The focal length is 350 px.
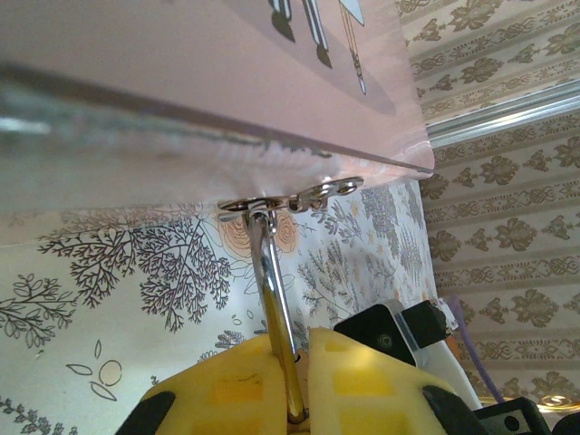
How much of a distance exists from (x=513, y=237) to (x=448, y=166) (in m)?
0.206

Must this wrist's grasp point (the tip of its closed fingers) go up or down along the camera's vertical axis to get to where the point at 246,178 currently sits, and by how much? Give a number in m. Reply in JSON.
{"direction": "up", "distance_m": 0.041}

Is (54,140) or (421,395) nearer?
(54,140)

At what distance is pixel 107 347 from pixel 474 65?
2.401 ft

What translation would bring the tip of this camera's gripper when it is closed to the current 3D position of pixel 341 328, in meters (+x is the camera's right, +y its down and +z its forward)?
(0.027, 0.033, 0.120)

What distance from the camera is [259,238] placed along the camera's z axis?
78 mm

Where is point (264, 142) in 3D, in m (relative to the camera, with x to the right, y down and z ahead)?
(-0.004, -0.010, 0.047)

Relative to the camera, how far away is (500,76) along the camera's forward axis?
26.26 inches

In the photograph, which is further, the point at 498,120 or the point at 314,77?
the point at 498,120

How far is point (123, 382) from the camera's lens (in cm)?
10.8

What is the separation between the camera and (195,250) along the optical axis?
0.146 meters

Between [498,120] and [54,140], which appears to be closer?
[54,140]

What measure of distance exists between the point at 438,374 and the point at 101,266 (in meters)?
0.174

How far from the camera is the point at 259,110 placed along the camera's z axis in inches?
1.81

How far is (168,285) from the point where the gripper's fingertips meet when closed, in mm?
61

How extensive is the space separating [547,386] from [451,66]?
0.587m

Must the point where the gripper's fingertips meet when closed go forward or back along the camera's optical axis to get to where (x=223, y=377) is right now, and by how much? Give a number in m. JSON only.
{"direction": "back", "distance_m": 0.023}

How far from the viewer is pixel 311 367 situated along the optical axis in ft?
0.232

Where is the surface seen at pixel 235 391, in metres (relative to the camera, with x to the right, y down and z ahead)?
(-0.011, 0.032, 0.065)

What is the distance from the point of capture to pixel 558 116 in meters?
0.709

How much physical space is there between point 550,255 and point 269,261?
29.74 inches

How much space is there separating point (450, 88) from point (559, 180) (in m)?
0.276

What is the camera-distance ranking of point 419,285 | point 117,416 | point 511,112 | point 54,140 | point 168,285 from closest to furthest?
point 54,140, point 117,416, point 168,285, point 419,285, point 511,112

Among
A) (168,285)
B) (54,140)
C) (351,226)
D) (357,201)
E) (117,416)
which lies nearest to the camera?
(54,140)

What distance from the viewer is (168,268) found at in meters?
0.131

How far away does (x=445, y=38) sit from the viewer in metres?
0.579

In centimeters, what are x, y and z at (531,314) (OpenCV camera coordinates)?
(43.8, 17.8, 64.2)
